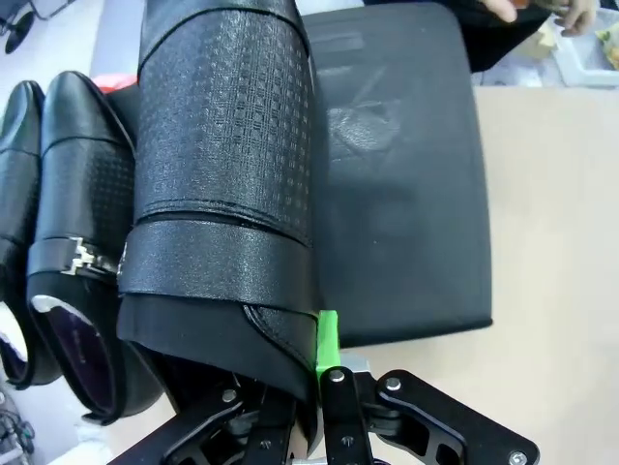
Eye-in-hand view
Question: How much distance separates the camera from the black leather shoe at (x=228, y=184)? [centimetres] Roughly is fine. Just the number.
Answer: 10

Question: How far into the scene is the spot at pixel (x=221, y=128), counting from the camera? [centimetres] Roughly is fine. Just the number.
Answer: 10

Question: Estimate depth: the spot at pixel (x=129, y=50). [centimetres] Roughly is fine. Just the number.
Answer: 141

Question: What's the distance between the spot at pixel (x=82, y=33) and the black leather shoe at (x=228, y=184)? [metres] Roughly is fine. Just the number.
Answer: 2.23

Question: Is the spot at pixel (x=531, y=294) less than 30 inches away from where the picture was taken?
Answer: yep

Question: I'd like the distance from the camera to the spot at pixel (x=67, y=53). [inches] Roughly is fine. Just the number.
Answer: 58

